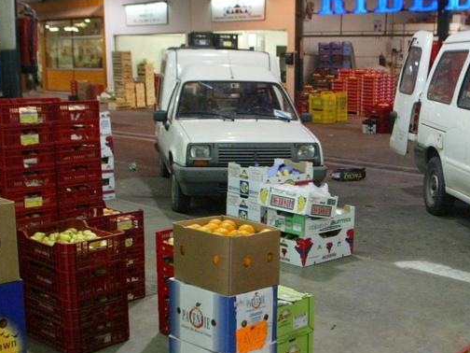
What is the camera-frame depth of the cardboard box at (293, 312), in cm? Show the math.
Opposite edges: (284, 285), (284, 339)
Actual size across the line of sight ≈ 34.4 cm
Size in the image = 339 − 285 = 54 px
Focal length ≈ 750 px
Distance from the camera = focal length × actual size / size in the image = 750 × 34.4 / 54 = 477.8 cm
